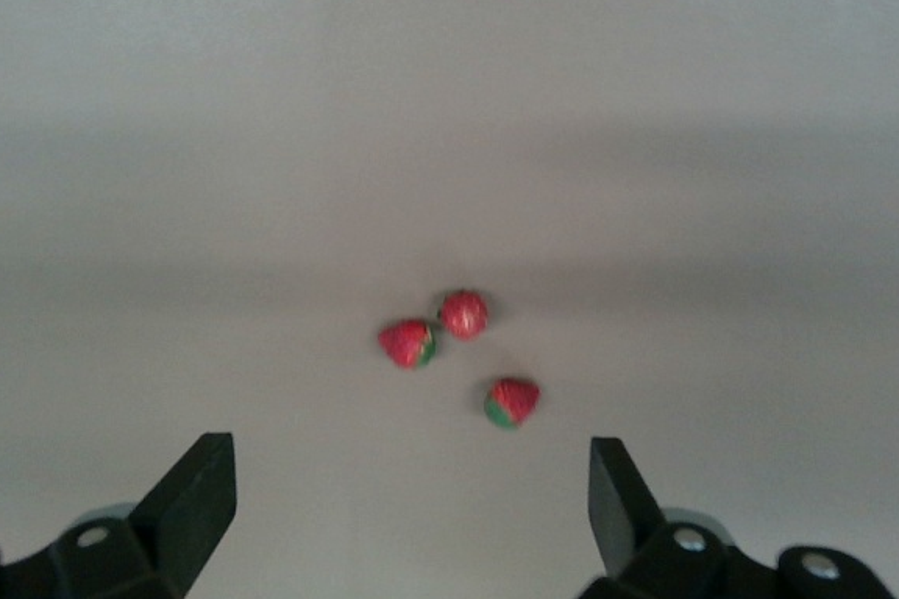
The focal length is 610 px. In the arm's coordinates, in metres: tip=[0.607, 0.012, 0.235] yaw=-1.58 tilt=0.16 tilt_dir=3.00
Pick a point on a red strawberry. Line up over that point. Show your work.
Red strawberry: pixel (408, 340)
Spot straight below the gripper: (445, 221)
Offset right in the picture ≈ -0.025 m
Offset up in the picture ≈ -0.075 m
Picture right, in the arm's axes = (cos(yaw), sin(yaw)) = (cos(-1.58), sin(-1.58)) = (-0.009, -1.000)
Picture up, in the arm's axes = (-sin(yaw), cos(yaw)) = (1.000, -0.009)
Move = offset right · picture right + offset up · picture up = -0.025 · (-0.009, -1.000) + (-0.075) · (1.000, -0.009) = (-0.075, 0.026) m
Goal = tip + move = (0.607, 0.012) + (-0.075, 0.026) = (0.532, 0.038) m
Length of the move = √((-0.075)² + 0.026²) = 0.079 m
Already lined up (within 0.02 m)? 0.079 ≥ 0.02, so no
